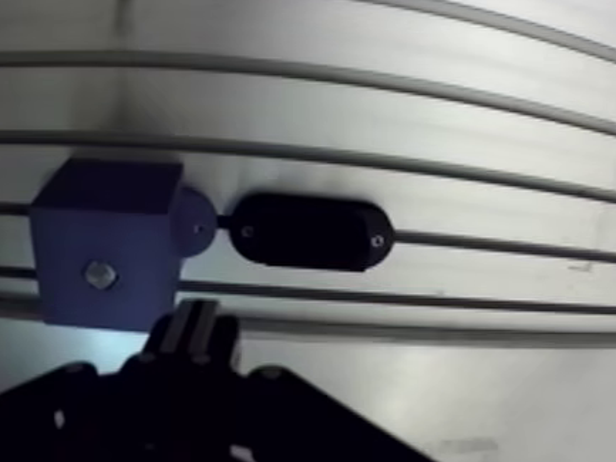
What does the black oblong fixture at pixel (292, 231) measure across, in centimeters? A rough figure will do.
About 4 cm
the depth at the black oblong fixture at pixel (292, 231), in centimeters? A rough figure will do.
About 33 cm
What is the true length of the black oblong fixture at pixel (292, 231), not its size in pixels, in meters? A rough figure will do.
About 0.10 m
